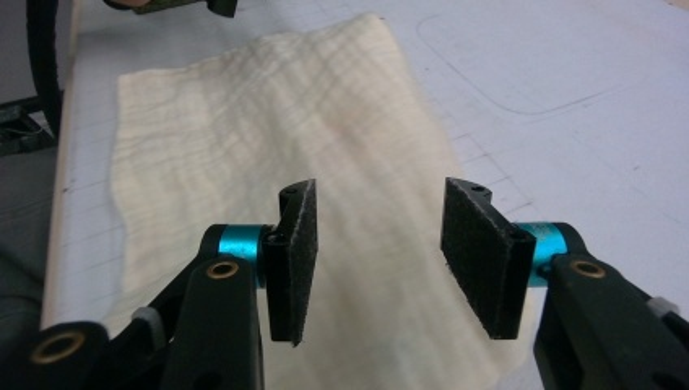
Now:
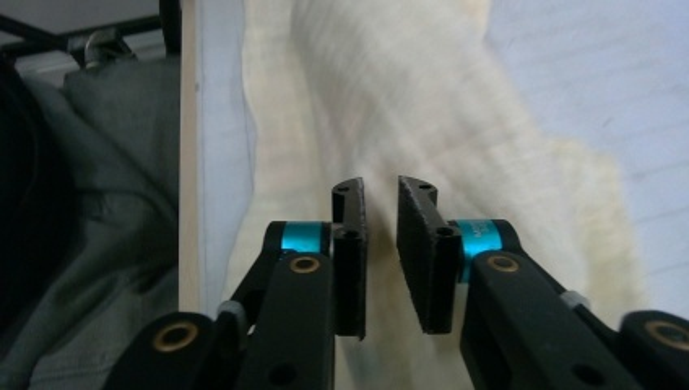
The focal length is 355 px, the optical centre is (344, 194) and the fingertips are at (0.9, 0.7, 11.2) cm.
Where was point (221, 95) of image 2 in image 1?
[90, 197]
